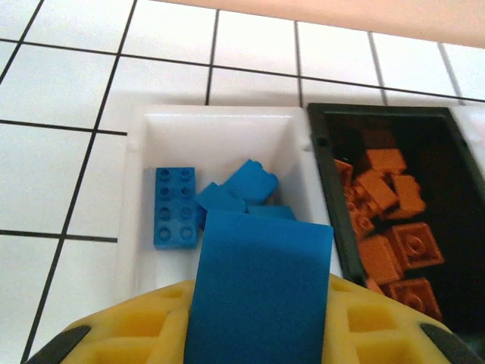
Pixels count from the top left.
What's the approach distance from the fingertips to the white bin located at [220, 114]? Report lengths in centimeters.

13.5 cm.

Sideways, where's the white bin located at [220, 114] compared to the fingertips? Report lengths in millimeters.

Left 16 mm.

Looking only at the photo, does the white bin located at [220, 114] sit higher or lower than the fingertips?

Higher.

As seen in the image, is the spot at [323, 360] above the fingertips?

No.

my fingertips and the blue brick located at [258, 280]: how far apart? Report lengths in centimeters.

3.1 cm.

